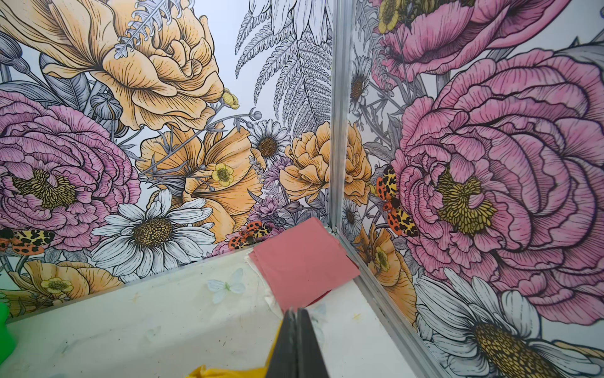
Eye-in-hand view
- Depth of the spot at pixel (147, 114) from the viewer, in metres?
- 0.471 metres.
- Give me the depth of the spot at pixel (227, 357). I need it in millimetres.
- 455 millimetres.
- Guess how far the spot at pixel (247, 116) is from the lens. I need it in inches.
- 21.3 inches.
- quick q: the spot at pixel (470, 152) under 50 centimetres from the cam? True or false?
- True.
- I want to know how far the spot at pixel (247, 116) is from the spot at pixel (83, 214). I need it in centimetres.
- 46.4 centimetres.
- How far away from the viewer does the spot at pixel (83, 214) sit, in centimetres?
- 52.4 centimetres.
